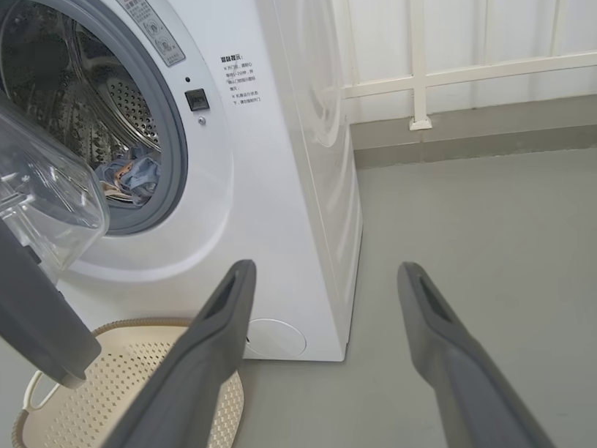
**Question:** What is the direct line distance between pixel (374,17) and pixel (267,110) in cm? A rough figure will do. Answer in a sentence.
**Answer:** A string stretched from pixel (374,17) to pixel (267,110) would measure 78cm.

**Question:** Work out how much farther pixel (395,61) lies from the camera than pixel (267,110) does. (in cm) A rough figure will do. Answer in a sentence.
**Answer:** Relative to the camera, pixel (395,61) is deeper than pixel (267,110) by 64cm.

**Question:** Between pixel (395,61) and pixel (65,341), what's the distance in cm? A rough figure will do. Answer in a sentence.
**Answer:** The Euclidean distance from pixel (395,61) to pixel (65,341) measures 102cm.

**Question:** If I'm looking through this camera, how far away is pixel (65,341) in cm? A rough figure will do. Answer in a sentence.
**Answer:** In camera coordinates, pixel (65,341) has a depth of 25cm.

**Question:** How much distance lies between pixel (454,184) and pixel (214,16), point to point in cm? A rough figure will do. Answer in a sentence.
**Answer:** The 3D distance between pixel (454,184) and pixel (214,16) comes to 78cm.

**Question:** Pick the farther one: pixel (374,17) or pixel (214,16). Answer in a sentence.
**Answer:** Between pixel (374,17) and pixel (214,16), the more distant from the lens is pixel (374,17).

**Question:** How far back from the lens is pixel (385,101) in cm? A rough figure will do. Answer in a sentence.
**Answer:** The estimated depth of pixel (385,101) from the camera is 107cm.

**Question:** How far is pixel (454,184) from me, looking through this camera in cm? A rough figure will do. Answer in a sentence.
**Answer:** The camera is separated from pixel (454,184) by 91cm.

